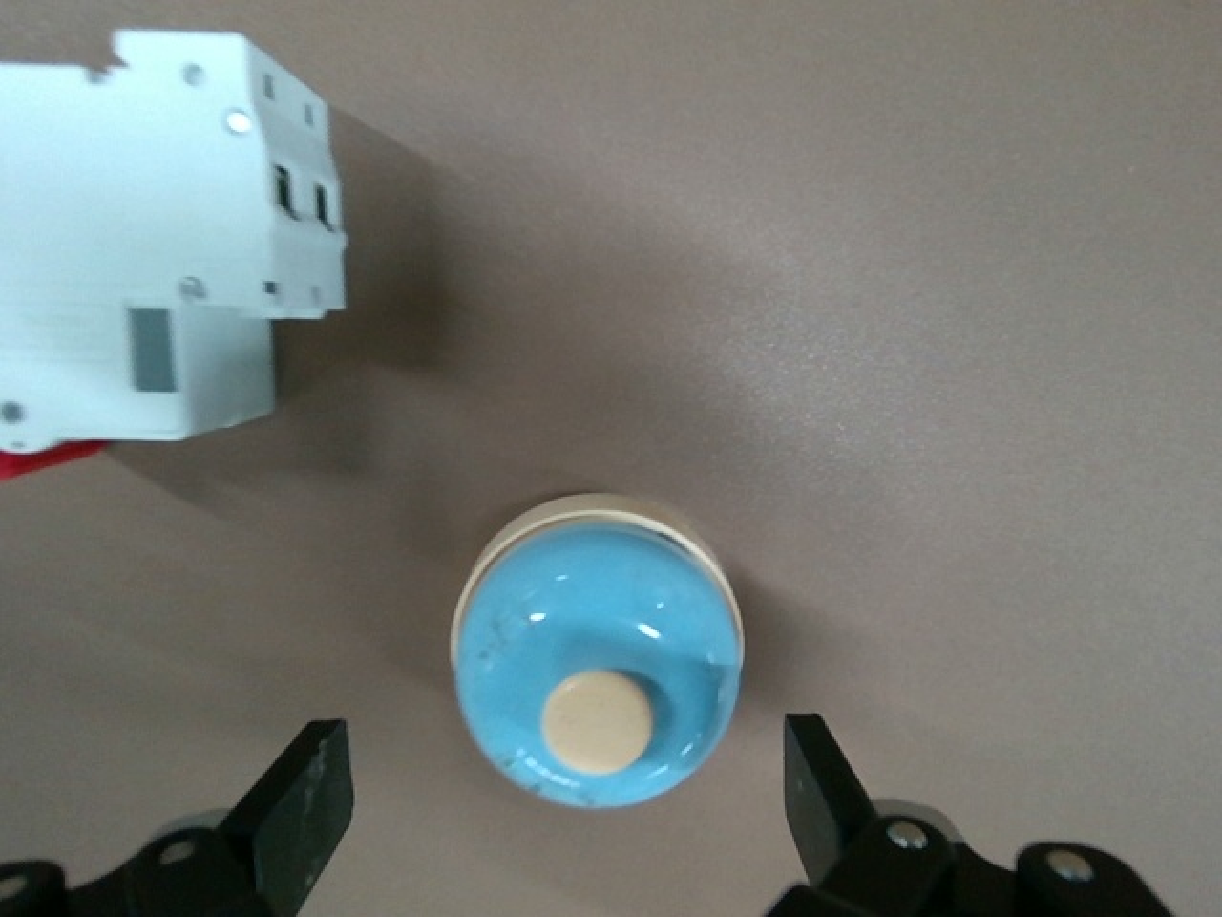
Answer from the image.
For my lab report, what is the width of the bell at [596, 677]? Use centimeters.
5.8 cm.
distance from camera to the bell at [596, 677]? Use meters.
0.134 m.
